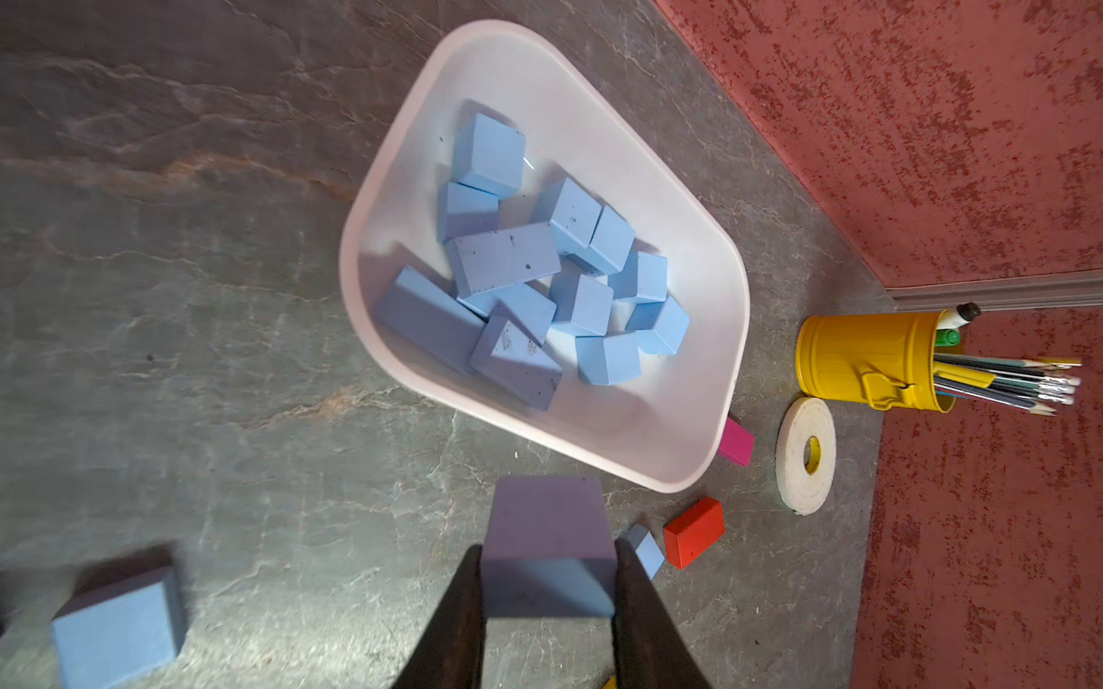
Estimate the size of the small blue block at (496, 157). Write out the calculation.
Physical size ≈ 3.8 cm
Edge pixels: (455, 143), (523, 167)
Apparent size = √((523 − 455)² + (167 − 143)²) = 72 px
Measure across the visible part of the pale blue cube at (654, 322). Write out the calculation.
Physical size ≈ 4.0 cm
Edge pixels: (633, 313), (684, 336)
Apparent size = √((684 − 633)² + (336 − 313)²) = 56 px
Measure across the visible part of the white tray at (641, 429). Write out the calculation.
Physical size ≈ 16.4 cm
Edge pixels: (493, 423), (624, 121)
Apparent size = √((624 − 493)² + (423 − 121)²) = 329 px
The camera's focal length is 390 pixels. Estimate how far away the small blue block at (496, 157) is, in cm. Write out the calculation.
Distance from the camera = focal length × physical size ÷ apparent size = 390 × 3.8 ÷ 72 = 20.6 cm
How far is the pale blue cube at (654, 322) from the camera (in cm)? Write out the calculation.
Distance from the camera = focal length × physical size ÷ apparent size = 390 × 4.0 ÷ 56 = 27.9 cm
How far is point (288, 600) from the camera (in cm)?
18.1
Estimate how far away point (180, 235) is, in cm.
16.2
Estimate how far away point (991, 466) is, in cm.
51.6
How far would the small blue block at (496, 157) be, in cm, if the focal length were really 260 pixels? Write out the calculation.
Distance from the camera = focal length × physical size ÷ apparent size = 260 × 3.8 ÷ 72 = 13.7 cm
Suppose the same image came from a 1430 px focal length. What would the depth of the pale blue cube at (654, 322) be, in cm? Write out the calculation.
Distance from the camera = focal length × physical size ÷ apparent size = 1430 × 4.0 ÷ 56 = 102.1 cm
